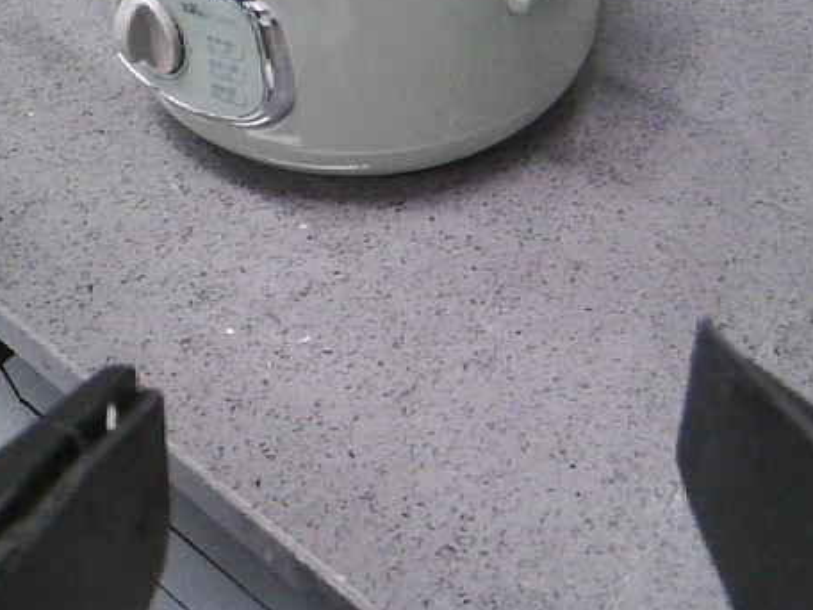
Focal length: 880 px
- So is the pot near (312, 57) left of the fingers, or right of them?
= left
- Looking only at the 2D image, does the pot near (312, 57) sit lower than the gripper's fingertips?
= no
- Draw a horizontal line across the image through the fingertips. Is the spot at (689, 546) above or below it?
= below
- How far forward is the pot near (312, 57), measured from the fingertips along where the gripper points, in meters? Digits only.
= 0.246
